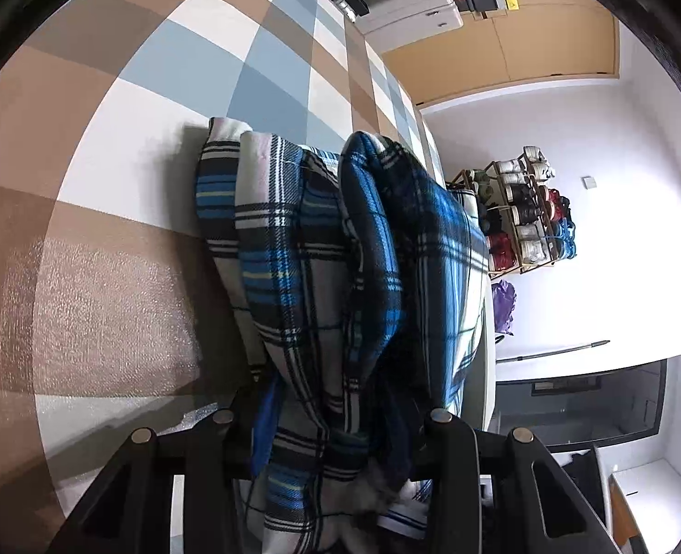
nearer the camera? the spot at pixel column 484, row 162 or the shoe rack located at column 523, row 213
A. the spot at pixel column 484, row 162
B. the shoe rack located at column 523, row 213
B. the shoe rack located at column 523, row 213
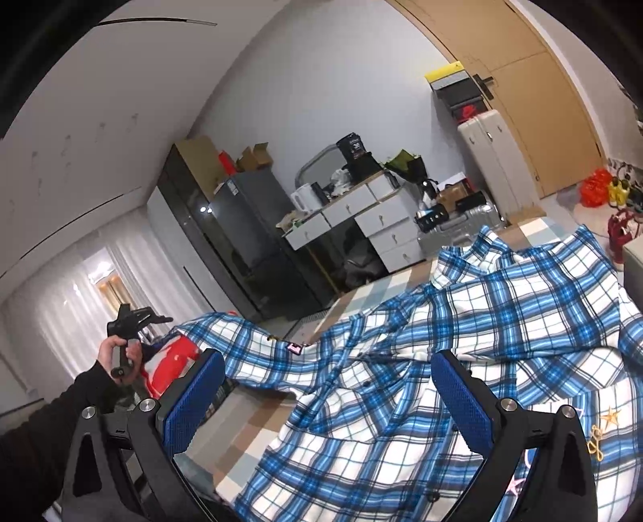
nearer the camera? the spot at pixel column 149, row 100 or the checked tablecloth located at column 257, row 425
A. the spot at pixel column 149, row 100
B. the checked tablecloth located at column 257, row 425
B. the checked tablecloth located at column 257, row 425
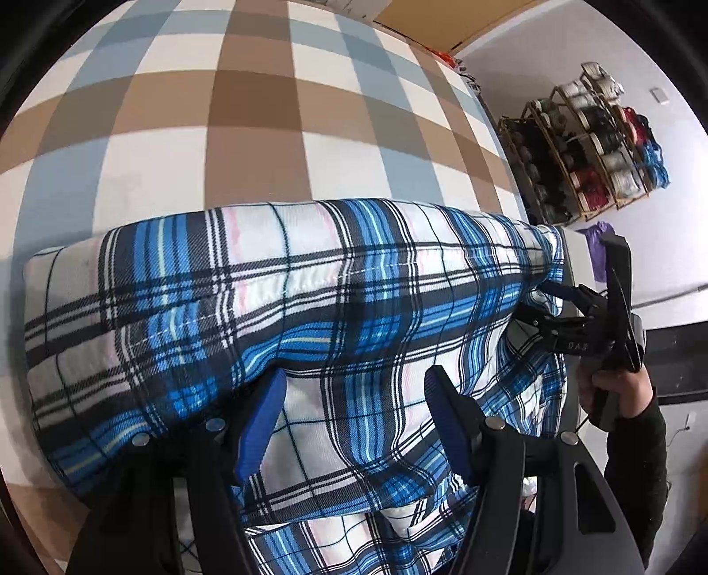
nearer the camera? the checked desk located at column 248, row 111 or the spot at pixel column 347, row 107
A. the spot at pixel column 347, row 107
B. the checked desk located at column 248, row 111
B. the checked desk located at column 248, row 111
